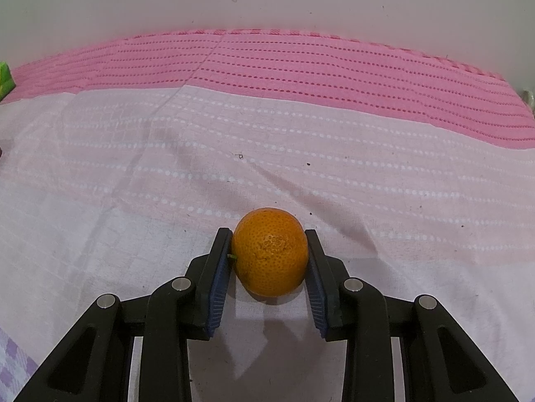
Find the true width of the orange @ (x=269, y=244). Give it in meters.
Approximately 0.031 m
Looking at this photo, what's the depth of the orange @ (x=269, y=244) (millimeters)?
Approximately 93 mm
